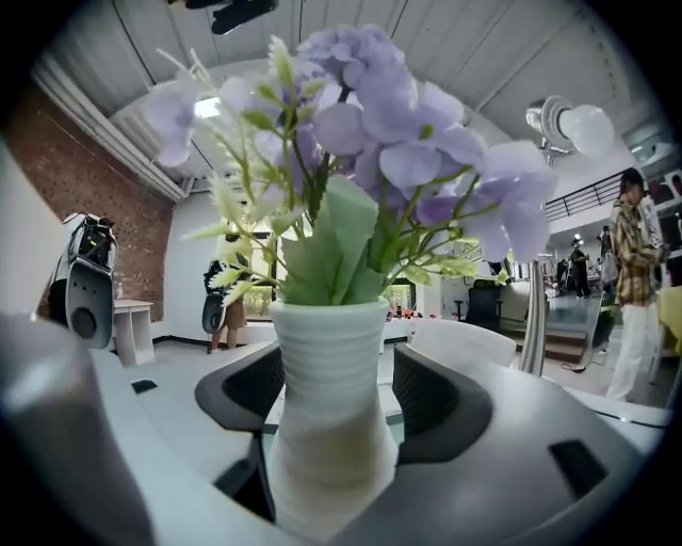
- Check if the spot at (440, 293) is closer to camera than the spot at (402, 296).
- yes
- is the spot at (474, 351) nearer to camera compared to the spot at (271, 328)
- yes
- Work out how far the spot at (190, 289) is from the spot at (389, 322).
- 10.9 ft
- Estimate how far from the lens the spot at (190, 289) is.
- 6.8 ft
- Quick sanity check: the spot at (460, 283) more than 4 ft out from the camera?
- yes
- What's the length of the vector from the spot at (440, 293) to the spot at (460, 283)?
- 1.7 ft
